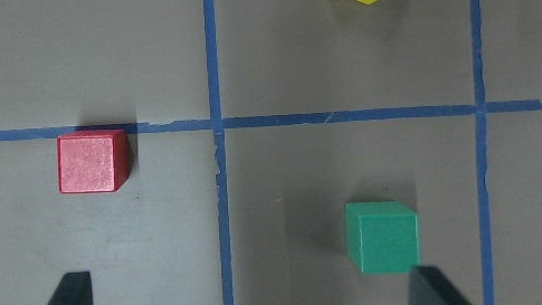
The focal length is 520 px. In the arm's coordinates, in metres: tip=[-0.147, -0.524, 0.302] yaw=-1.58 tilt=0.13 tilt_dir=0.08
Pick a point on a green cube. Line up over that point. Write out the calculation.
Green cube: pixel (383, 238)
Where the gripper would land: (227, 162)
Offset right in the image ≈ 0.128 m
Offset up in the image ≈ -0.060 m
Image right, in the arm's axes = (cos(yaw), sin(yaw)) = (cos(-1.58), sin(-1.58)) = (-0.009, -1.000)
Image up, in the arm's axes = (-sin(yaw), cos(yaw)) = (1.000, -0.009)
Move = offset right · image right + offset up · image up = 0.128 · (-0.009, -1.000) + (-0.060) · (1.000, -0.009) = (-0.061, -0.127) m
Goal = tip + move = (-0.147, -0.524) + (-0.061, -0.127) = (-0.208, -0.651) m
Length of the move = √((-0.061)² + (-0.127)²) = 0.141 m
Lined up already (within 0.02 m)? 0.141 ≥ 0.02, so no
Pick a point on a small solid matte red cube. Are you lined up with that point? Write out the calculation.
Small solid matte red cube: pixel (93, 156)
Where the gripper would land: (227, 162)
Offset right in the image ≈ -0.111 m
Offset up in the image ≈ 0.012 m
Image right, in the arm's axes = (cos(yaw), sin(yaw)) = (cos(-1.58), sin(-1.58)) = (-0.009, -1.000)
Image up, in the arm's axes = (-sin(yaw), cos(yaw)) = (1.000, -0.009)
Move = offset right · image right + offset up · image up = -0.111 · (-0.009, -1.000) + 0.012 · (1.000, -0.009) = (0.013, 0.111) m
Goal = tip + move = (-0.147, -0.524) + (0.013, 0.111) = (-0.134, -0.413) m
Length of the move = √(0.013² + 0.111²) = 0.112 m
Lined up (within 0.02 m)? 0.112 ≥ 0.02, so no
